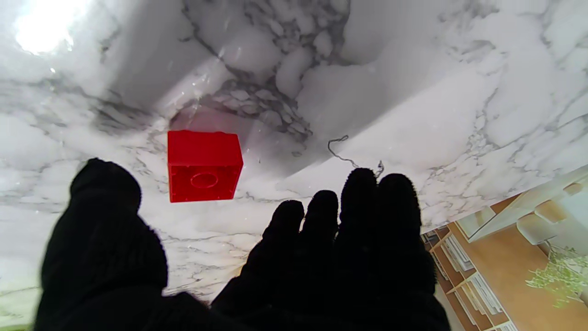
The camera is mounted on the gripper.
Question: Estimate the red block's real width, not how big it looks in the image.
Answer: Somewhere near 3.1 centimetres.

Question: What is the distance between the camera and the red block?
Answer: Estimated at 10.9 centimetres.

